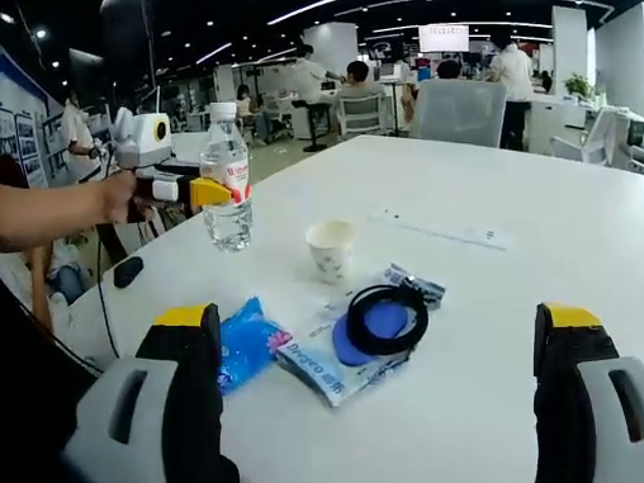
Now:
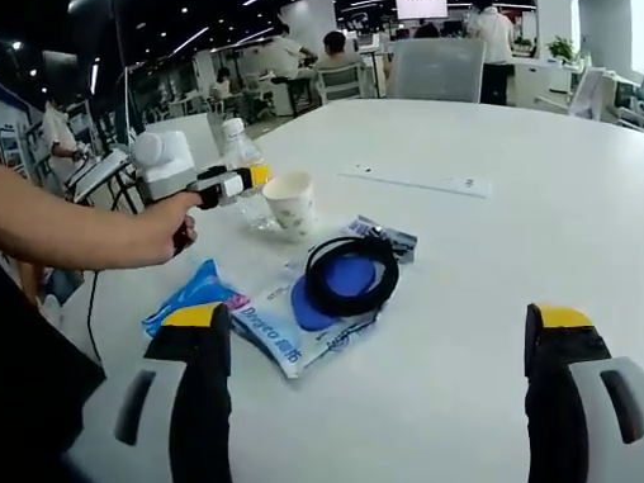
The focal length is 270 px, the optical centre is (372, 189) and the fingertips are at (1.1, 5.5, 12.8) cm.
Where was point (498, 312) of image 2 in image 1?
[512, 355]
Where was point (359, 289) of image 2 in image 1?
[394, 332]
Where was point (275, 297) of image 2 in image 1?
[317, 335]
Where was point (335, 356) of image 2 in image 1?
[373, 390]
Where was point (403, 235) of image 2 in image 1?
[433, 285]
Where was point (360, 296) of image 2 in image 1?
[395, 337]
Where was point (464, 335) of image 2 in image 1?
[483, 373]
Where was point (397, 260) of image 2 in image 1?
[427, 307]
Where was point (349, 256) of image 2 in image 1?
[384, 302]
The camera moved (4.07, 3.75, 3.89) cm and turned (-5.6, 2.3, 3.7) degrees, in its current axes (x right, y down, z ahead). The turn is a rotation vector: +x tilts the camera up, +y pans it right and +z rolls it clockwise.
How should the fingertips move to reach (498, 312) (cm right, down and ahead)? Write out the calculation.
In image 1: (512, 355)
Lens distortion: too large to triangulate
Estimated depth: about 23.9 cm
Right of the camera: about 13.2 cm
Down from the camera: about 12.9 cm
From the fingertips = (right, down, depth) - fingertips = (13.2, 12.9, 23.9) - (1.1, 5.5, 12.8) = (12.1, 7.4, 11.1) cm
Between the fingers? no
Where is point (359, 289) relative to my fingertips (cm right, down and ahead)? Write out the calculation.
In image 1: (394, 332)
Lens distortion: too large to triangulate
Estimated depth: about 28.2 cm
Right of the camera: about -1.5 cm
Down from the camera: about 11.0 cm
From the fingertips = (right, down, depth) - fingertips = (-1.5, 11.0, 28.2) - (1.1, 5.5, 12.8) = (-2.6, 5.5, 15.4) cm
Between the fingers? no
